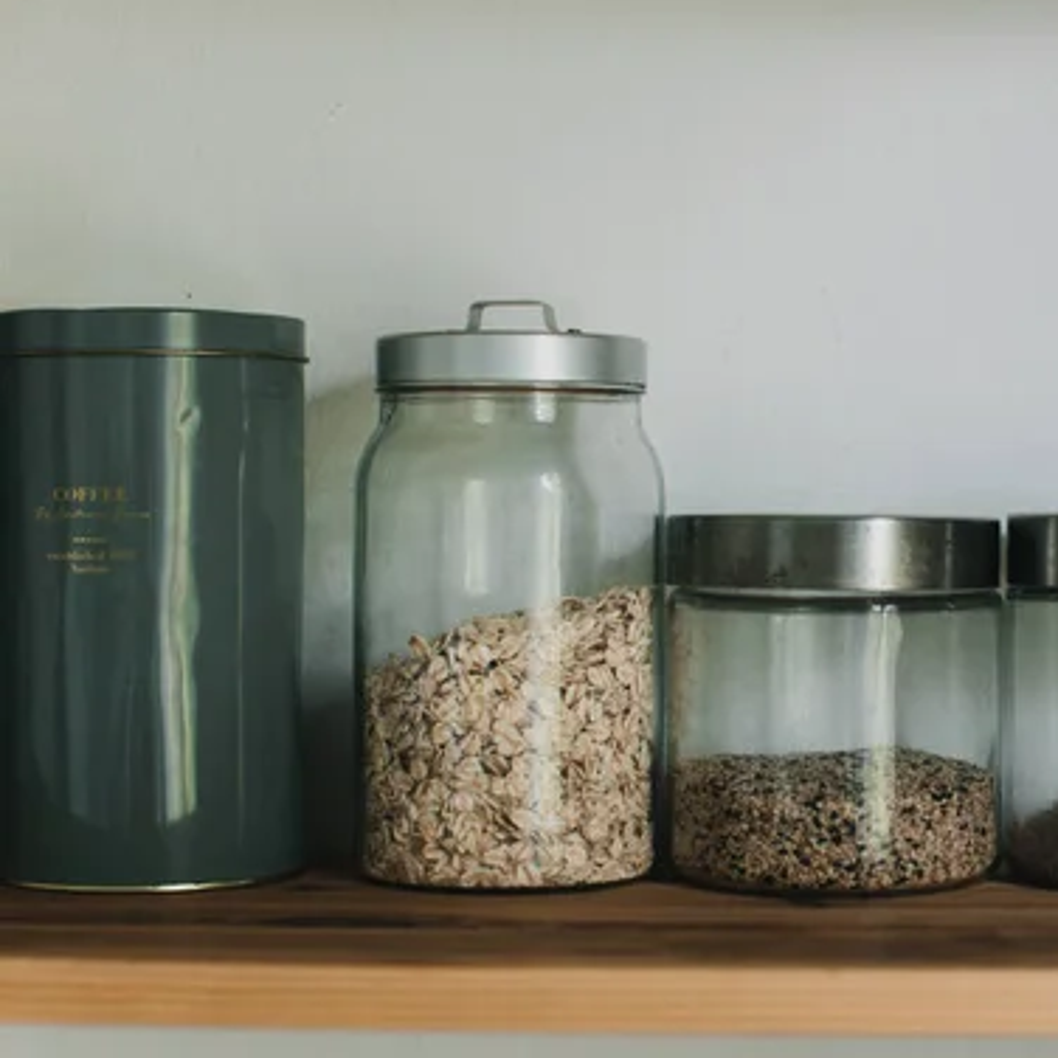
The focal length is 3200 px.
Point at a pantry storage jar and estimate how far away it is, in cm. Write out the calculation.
Position in the image: (505, 612)
Opposite edges: (505, 887), (510, 308)
Apparent span = sqrt((510 - 505)**2 + (887 - 308)**2) = 579 px
Physical span ~ 20.5 cm
Depth = focal length * physical span / apparent span = 3200 * 20.5 / 579 = 113.3 cm
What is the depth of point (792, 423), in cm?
121.7
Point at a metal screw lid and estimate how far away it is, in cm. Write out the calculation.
Position in the image: (834, 552)
Opposite edges: (671, 552), (1000, 555)
Apparent span = sqrt((1000 - 671)**2 + (555 - 552)**2) = 329 px
Physical span ~ 11.4 cm
Depth = focal length * physical span / apparent span = 3200 * 11.4 / 329 = 110.9 cm
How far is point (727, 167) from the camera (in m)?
1.220
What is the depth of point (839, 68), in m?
1.219
